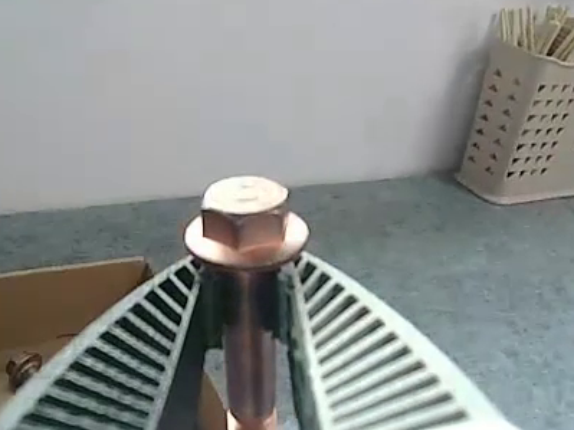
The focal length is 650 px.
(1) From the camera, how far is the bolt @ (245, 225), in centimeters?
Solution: Around 10.4 centimeters.
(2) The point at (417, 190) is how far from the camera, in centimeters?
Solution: Somewhere near 67.2 centimeters.
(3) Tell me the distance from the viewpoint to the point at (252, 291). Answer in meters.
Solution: I'd say 0.111 meters.
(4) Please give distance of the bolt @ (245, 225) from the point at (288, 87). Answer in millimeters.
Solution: About 472 millimeters apart.
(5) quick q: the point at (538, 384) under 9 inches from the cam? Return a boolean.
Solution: False
